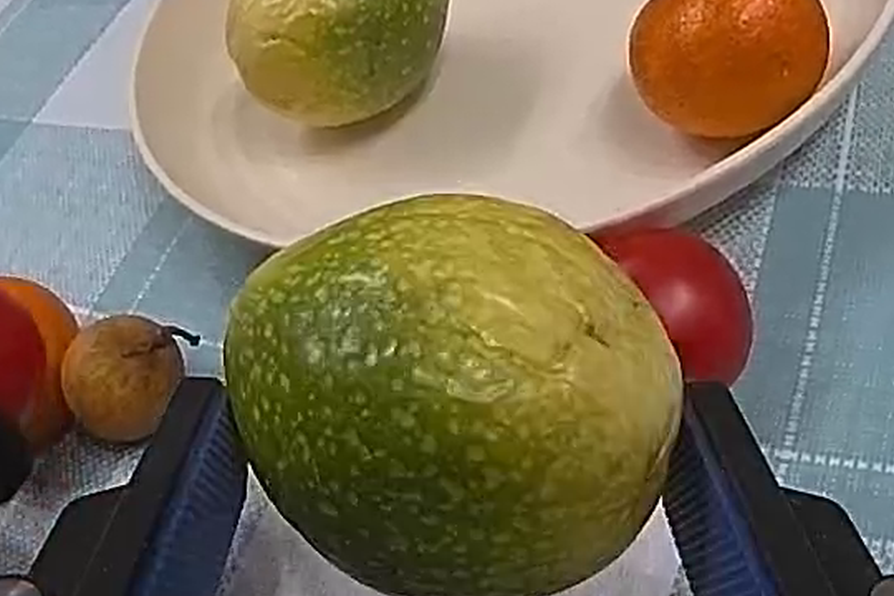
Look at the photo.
(1) Zoomed in at the top of this image and scrolling down, which of the green fruit at 454,393 or the orange at 730,42 comes into view first?
Solution: the orange
(2) Is it false or true that the green fruit at 454,393 lies on the side of the orange at 730,42 opposite the right?
Solution: true
(3) If the orange at 730,42 slid into the green fruit at 454,393, which way would the green fruit at 454,393 get knocked from the camera's view, right or left?
Solution: left
